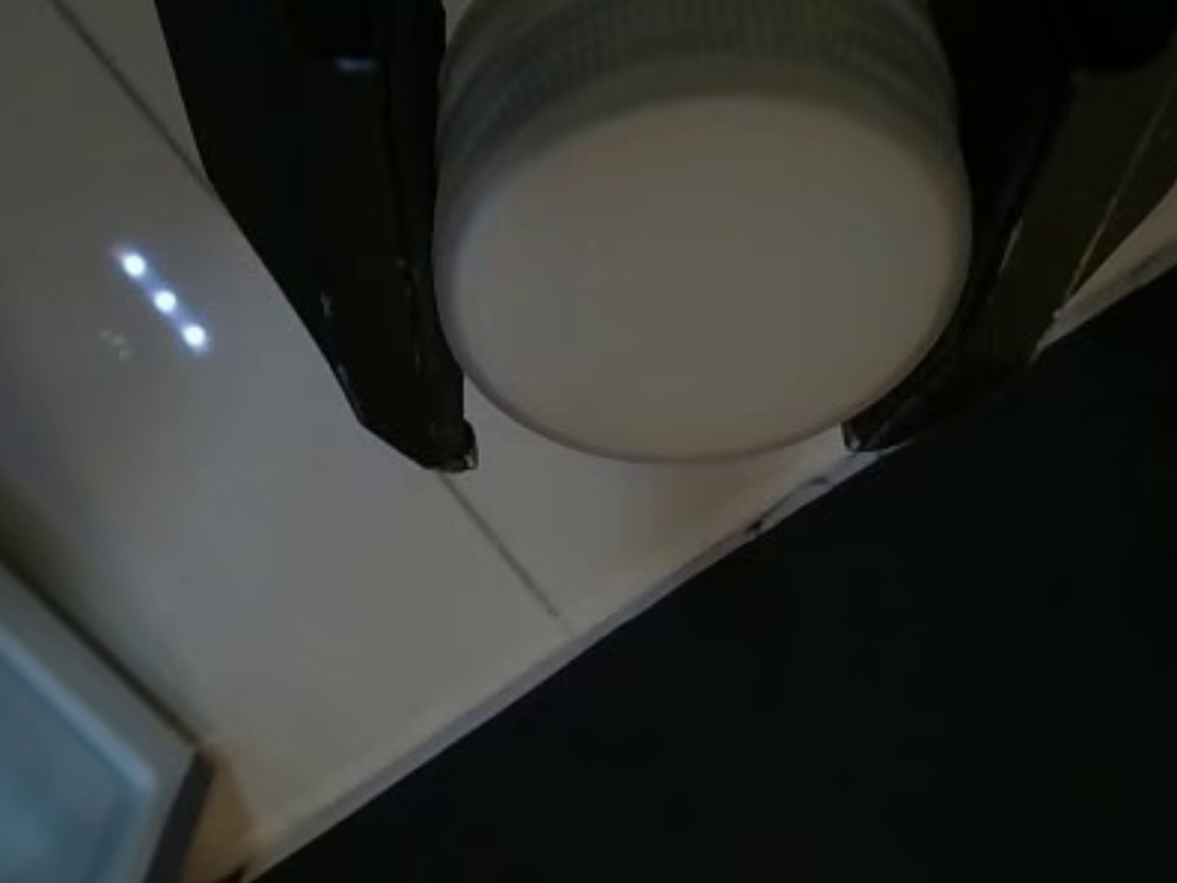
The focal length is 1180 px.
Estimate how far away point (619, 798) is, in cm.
84.6
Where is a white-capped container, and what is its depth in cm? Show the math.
Position in the image: (702, 215)
Opposite edges: (441, 167), (961, 167)
Size in pixels = 961 - 441 = 520 px
Physical size ≈ 3.0 cm
Depth = focal length × physical size / size in pixels = 1180 × 3.0 / 520 = 6.8 cm
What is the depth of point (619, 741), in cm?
82.9
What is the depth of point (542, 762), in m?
0.835
